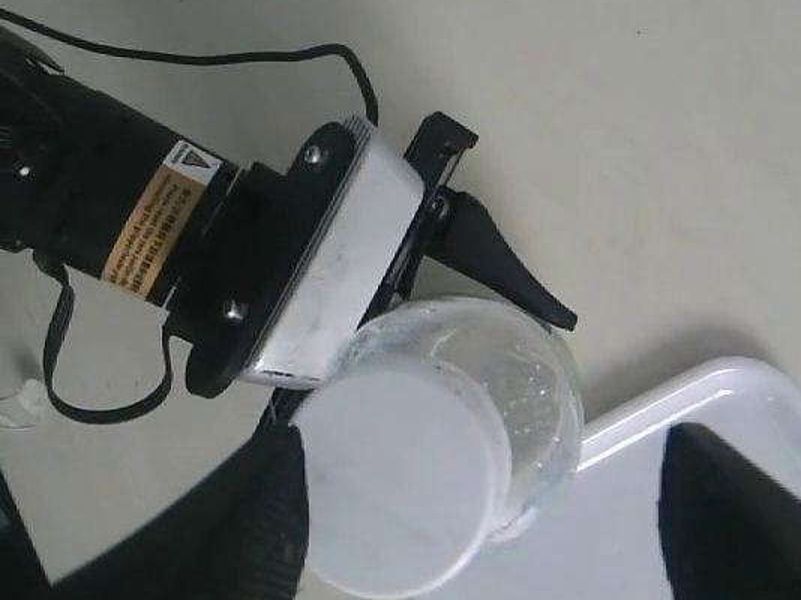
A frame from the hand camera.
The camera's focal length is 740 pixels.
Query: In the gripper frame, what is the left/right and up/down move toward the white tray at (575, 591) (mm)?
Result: I'd say 44 mm right and 177 mm down.
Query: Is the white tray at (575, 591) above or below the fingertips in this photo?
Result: The white tray at (575, 591) appears below the fingertips in the photo.
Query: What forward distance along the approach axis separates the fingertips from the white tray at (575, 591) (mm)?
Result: Looks like 163 mm.
